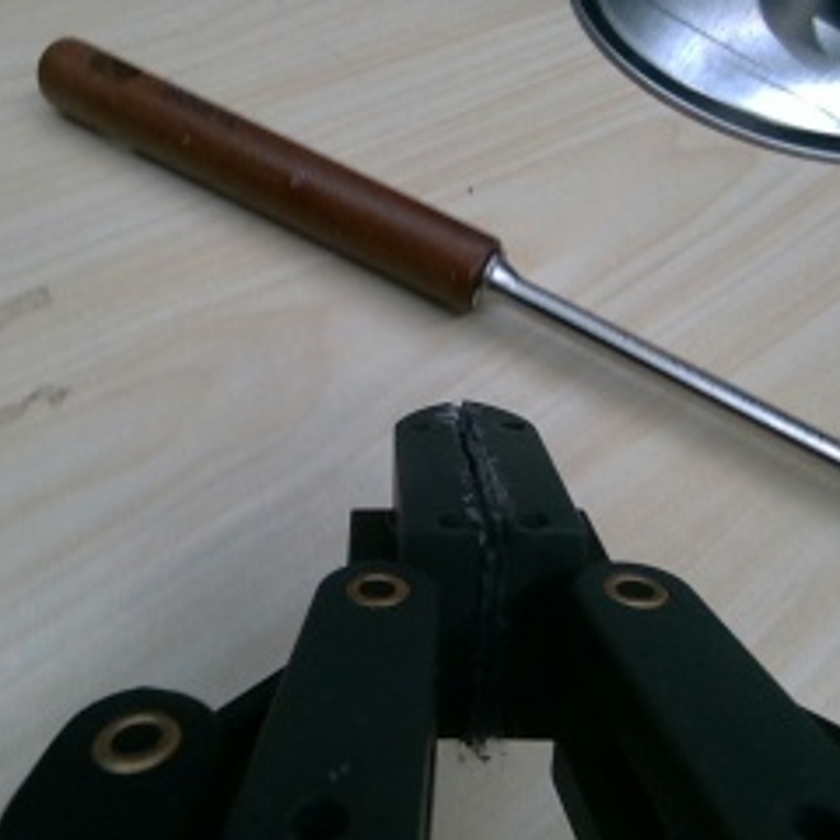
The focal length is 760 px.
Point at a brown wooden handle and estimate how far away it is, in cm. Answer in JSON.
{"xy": [351, 215], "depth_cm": 17.0}
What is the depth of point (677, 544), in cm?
15.1
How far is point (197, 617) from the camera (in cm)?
13.6
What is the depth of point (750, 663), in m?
0.061
